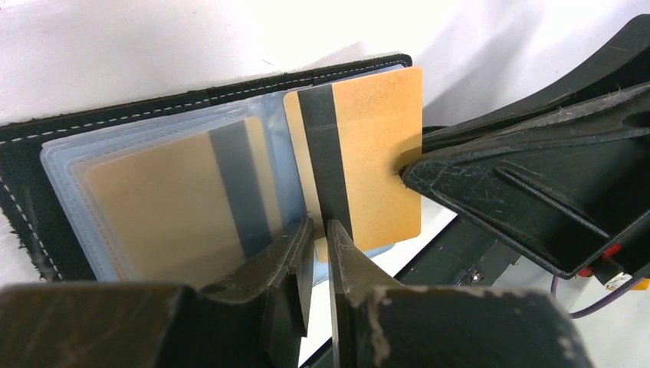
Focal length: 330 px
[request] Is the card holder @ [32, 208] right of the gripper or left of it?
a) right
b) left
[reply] b
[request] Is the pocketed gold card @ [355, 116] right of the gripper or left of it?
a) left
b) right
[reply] b
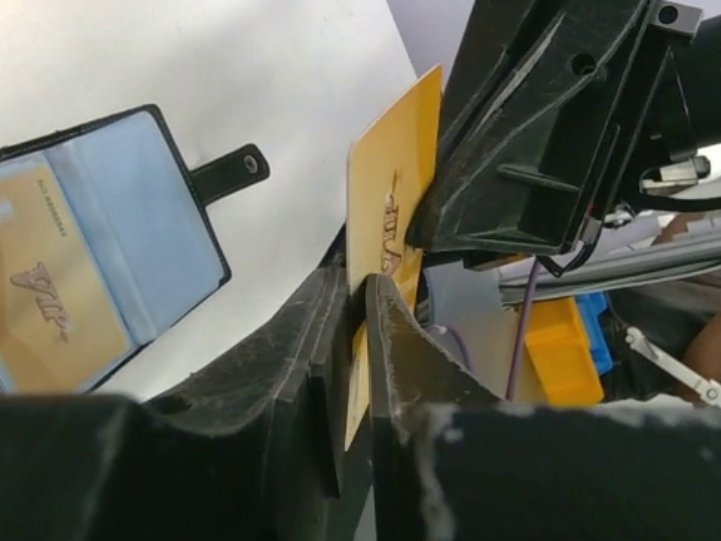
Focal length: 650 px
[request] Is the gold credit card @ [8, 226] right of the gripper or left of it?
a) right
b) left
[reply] b
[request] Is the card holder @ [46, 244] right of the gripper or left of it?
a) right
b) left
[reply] b
